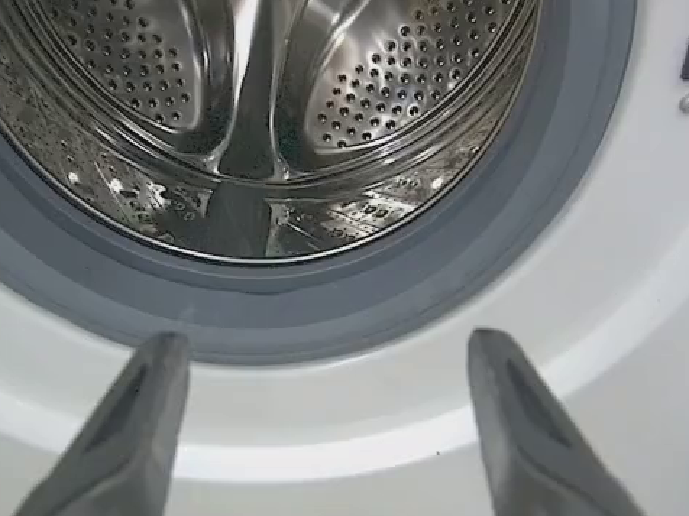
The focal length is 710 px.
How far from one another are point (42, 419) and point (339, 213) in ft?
0.857

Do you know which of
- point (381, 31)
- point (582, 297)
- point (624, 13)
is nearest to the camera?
point (624, 13)

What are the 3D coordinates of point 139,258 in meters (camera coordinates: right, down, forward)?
(-0.131, 0.001, 0.449)

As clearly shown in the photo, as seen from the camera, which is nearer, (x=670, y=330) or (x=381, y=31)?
(x=670, y=330)

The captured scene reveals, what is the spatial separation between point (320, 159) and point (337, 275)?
17.0cm

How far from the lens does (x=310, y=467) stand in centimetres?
43.7

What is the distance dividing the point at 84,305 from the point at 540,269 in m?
0.247

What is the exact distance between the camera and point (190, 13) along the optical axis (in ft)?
2.153

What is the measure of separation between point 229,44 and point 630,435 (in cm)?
49.1

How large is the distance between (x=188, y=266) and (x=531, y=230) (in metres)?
0.221

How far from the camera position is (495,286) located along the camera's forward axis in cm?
38.4

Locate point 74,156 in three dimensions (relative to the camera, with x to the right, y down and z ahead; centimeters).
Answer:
(-19.4, -7.1, 50.9)

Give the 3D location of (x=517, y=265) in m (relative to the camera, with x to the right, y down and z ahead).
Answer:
(0.091, 0.005, 0.376)

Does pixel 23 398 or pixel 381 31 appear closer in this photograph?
pixel 23 398

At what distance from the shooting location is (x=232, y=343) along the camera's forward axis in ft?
1.318

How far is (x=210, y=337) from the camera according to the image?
1.308 ft

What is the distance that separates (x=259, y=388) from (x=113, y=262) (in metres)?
0.117

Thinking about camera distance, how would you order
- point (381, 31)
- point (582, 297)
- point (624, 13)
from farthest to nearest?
point (381, 31)
point (582, 297)
point (624, 13)

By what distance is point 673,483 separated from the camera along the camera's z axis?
0.446 meters

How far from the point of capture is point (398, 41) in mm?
691

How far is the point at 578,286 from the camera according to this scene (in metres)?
0.380

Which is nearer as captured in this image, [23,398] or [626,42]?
[626,42]

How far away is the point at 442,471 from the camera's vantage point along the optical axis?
0.433 meters
